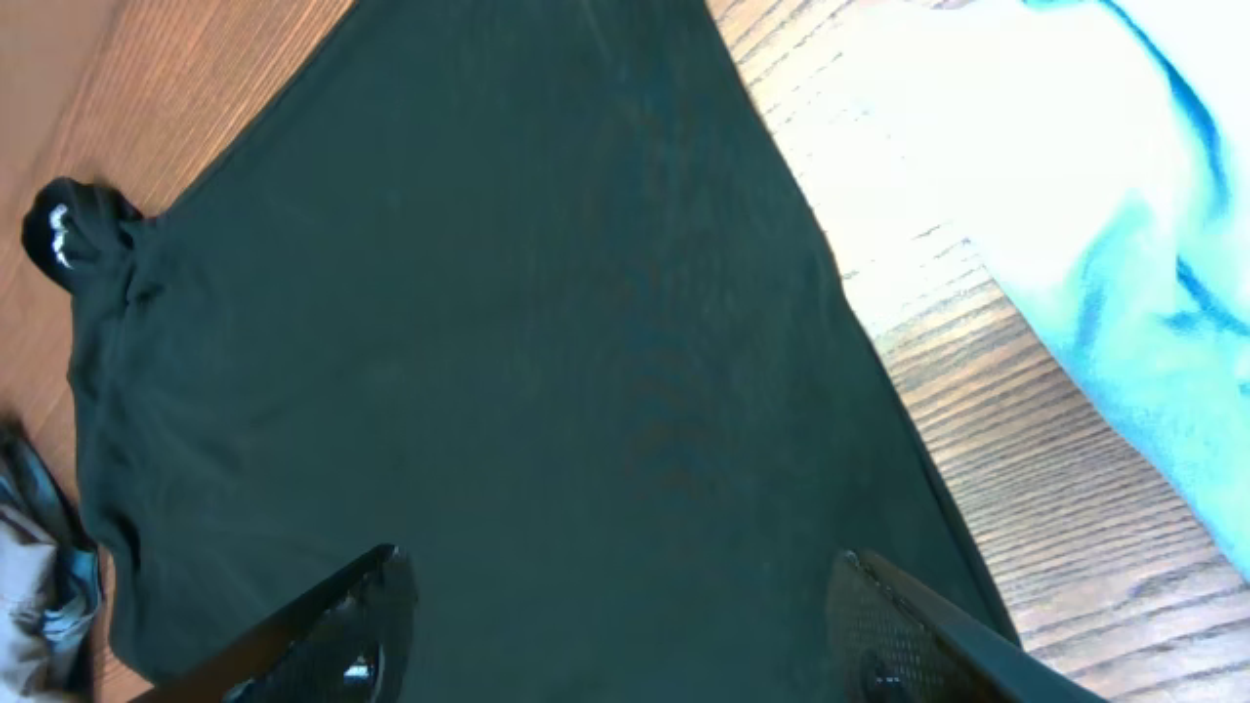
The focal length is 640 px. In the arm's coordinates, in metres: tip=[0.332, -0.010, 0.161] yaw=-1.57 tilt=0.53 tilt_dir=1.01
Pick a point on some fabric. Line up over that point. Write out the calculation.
Fabric: at (471, 340)
Going straight down, the gripper lands at: (817, 379)
Gap right in the image ≈ -0.172 m
Gap up in the image ≈ 0.003 m
Image right, in the arm's axes = (cos(yaw), sin(yaw)) = (cos(-1.57), sin(-1.57)) = (0.001, -1.000)
Image up, in the arm's axes = (-sin(yaw), cos(yaw)) = (1.000, 0.001)
Move = gap right · image right + gap up · image up = -0.172 · (0.001, -1.000) + 0.003 · (1.000, 0.001) = (0.003, 0.172) m
New position = tip + move = (0.332, -0.010) + (0.003, 0.172) = (0.335, 0.162) m
Distance to move = √(0.003² + 0.172²) = 0.172 m
Already lined up (within 0.02 m)? 0.172 ≥ 0.02, so no
